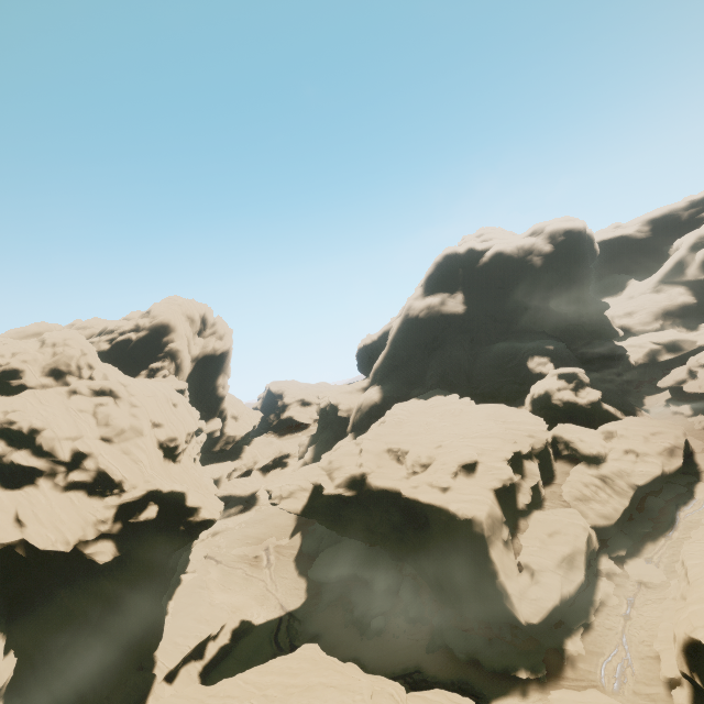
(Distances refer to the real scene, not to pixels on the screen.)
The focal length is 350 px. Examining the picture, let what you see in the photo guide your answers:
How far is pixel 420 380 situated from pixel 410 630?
42607mm

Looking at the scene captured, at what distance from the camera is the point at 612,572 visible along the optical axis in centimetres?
3125

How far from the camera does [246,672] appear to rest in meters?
26.4

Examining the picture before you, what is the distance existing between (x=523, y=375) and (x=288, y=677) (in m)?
51.1

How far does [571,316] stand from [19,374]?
8906 cm

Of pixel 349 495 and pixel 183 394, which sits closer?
pixel 349 495

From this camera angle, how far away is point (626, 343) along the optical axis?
219 feet

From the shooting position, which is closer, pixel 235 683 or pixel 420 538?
pixel 235 683

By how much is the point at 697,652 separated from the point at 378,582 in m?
29.4

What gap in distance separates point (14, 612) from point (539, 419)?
188ft

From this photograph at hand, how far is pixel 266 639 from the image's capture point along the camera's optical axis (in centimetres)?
4541

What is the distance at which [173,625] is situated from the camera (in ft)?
148

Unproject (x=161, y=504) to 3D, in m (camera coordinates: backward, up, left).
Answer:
(-38.72, -16.76, 20.99)

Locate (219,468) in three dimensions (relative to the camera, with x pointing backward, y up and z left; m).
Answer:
(-78.38, -25.84, 29.51)

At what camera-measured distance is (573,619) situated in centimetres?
2805

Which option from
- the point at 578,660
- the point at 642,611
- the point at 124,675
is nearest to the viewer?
the point at 578,660

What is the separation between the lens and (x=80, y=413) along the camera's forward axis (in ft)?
146

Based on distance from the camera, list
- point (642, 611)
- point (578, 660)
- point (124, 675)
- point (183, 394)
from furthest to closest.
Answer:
1. point (183, 394)
2. point (124, 675)
3. point (642, 611)
4. point (578, 660)

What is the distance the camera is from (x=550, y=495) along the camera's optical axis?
37094mm

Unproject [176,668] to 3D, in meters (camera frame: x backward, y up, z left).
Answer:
(-39.41, -35.40, 19.64)

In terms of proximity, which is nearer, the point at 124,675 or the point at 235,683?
the point at 235,683

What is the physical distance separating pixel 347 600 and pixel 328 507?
42.8 feet

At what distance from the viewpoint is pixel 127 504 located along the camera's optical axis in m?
38.1
